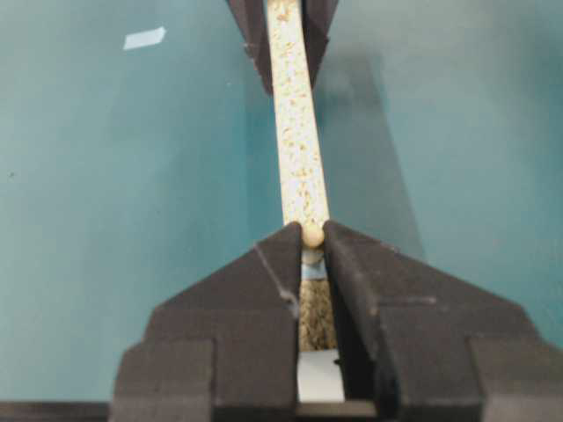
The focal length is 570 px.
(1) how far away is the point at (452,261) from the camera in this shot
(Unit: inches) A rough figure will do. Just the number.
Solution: 9
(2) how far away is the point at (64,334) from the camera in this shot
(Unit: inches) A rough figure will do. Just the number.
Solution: 9
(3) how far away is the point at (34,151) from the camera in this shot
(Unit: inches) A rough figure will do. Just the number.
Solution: 12
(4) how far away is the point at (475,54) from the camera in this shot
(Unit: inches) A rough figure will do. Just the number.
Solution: 12
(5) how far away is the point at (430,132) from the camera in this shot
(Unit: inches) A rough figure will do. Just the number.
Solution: 11
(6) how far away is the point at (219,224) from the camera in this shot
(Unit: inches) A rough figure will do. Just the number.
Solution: 10
